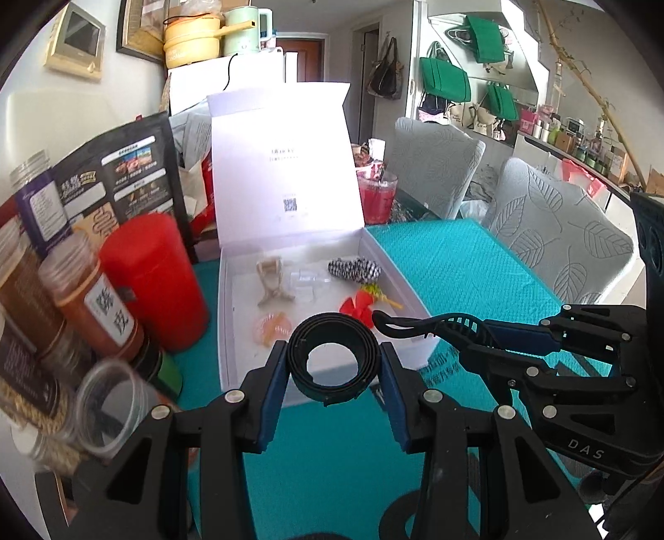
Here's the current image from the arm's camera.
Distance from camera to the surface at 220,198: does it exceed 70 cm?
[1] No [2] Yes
[1]
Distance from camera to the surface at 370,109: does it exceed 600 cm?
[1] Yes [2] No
[2]
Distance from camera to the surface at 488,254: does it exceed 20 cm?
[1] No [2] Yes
[2]
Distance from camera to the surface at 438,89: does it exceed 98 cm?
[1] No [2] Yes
[2]
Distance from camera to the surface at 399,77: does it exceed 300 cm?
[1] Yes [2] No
[2]
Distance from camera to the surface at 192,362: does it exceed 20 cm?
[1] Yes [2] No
[1]
